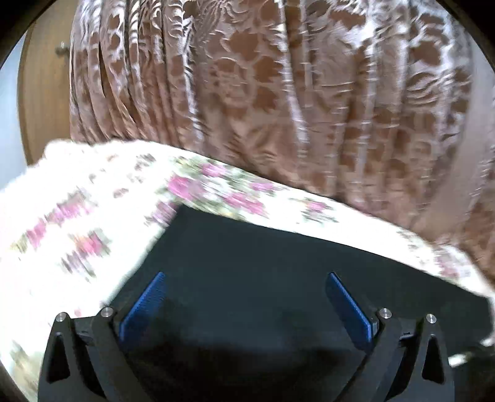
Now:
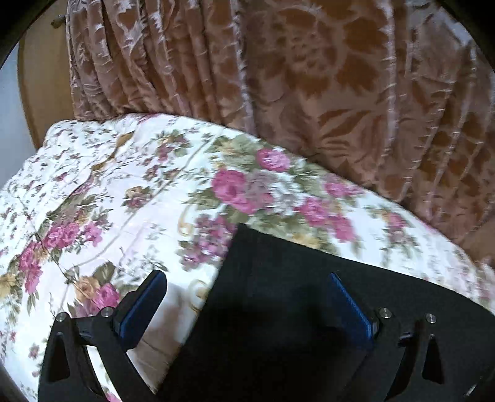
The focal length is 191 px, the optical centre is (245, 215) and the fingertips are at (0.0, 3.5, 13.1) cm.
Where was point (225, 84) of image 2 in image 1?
[181, 118]
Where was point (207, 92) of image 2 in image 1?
[169, 124]
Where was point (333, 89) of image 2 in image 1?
[251, 113]
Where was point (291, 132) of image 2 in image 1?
[229, 150]
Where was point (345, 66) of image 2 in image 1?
[256, 95]
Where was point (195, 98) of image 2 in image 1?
[162, 128]
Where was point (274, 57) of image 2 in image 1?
[213, 96]
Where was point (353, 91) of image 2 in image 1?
[264, 111]
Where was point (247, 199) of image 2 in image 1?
[190, 193]
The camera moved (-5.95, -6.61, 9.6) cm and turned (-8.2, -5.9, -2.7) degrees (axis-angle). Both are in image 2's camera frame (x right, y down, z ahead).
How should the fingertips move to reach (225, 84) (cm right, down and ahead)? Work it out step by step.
Same point in image 1: (181, 118)
Lens distortion: too large to triangulate
Depth ≈ 23.0 cm
Right of the camera ≈ -3.0 cm
Down from the camera ≈ -19.2 cm
From the fingertips = (right, down, depth) − fingertips = (-3.0, -19.2, 23.0) − (0.0, 3.5, 13.1) = (-3.0, -22.7, 9.9) cm
Is that point where the fingertips would close? no
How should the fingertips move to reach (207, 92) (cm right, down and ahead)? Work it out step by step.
Same point in image 1: (169, 124)
Lens distortion: too large to triangulate
Depth ≈ 24.5 cm
Right of the camera ≈ -6.0 cm
Down from the camera ≈ -18.9 cm
From the fingertips = (right, down, depth) − fingertips = (-6.0, -18.9, 24.5) − (0.0, 3.5, 13.1) = (-6.0, -22.4, 11.4) cm
Is that point where the fingertips would close? no
